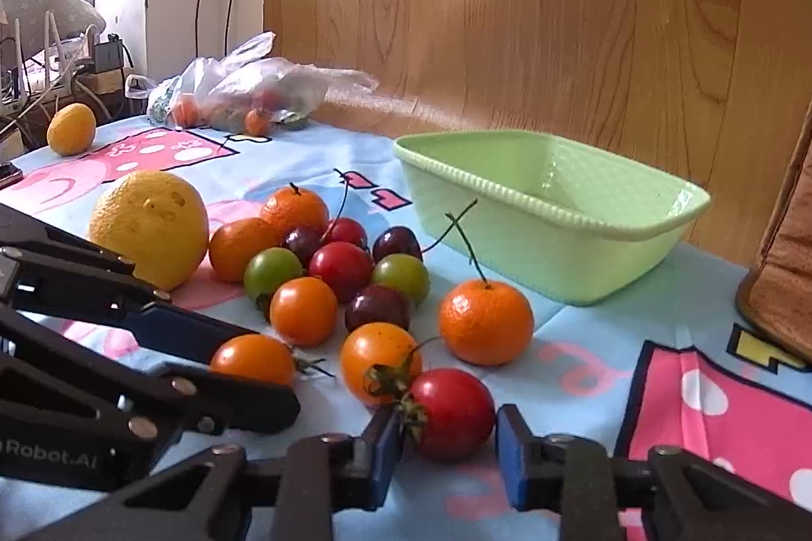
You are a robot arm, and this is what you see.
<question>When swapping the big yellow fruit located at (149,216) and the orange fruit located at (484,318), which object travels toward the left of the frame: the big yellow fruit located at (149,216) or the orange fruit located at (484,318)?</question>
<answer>the orange fruit</answer>
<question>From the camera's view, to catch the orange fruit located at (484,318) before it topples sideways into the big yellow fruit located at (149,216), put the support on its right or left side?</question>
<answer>left</answer>
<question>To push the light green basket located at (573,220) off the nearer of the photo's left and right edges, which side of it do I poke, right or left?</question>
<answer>left</answer>
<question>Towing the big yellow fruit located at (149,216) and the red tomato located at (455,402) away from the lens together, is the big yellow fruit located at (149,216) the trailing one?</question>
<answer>no</answer>
